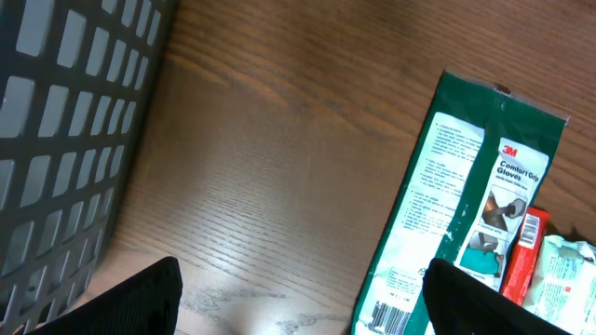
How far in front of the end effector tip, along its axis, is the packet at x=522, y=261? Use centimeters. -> about 16.0cm
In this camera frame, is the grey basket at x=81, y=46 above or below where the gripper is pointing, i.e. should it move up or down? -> up
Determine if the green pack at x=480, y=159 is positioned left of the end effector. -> no
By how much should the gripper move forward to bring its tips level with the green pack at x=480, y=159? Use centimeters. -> about 19.4cm
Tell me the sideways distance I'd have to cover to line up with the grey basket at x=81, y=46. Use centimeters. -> left: 11.1cm
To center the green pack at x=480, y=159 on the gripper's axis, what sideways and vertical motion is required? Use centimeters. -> right: 17.4cm, down: 4.8cm
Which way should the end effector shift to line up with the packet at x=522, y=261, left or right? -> right
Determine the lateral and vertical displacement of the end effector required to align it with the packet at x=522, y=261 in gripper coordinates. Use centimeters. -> right: 22.5cm, down: 14.6cm
